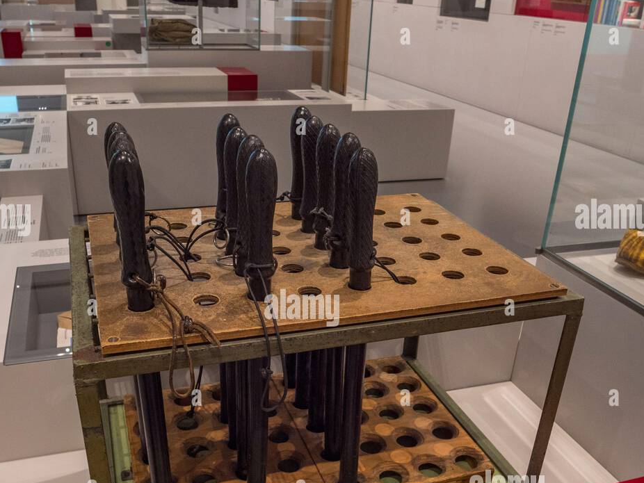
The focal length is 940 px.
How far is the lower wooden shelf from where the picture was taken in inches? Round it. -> 49
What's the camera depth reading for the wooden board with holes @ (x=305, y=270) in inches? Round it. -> 44
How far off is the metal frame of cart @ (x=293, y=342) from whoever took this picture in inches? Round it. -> 39
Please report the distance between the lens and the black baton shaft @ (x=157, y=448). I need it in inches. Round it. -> 43
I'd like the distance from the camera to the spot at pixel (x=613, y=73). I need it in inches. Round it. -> 62
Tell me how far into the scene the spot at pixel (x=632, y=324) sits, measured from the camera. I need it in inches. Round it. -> 55
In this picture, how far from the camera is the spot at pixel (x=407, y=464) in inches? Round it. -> 49
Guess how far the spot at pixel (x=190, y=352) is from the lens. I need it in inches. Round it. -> 38
